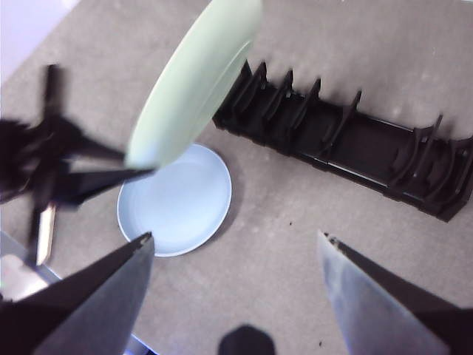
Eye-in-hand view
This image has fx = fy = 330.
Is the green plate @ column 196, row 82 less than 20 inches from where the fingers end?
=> Yes.
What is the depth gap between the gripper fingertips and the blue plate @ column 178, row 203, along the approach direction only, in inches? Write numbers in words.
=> Sixteen inches.
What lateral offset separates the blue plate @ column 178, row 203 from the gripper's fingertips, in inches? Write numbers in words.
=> Left four inches.
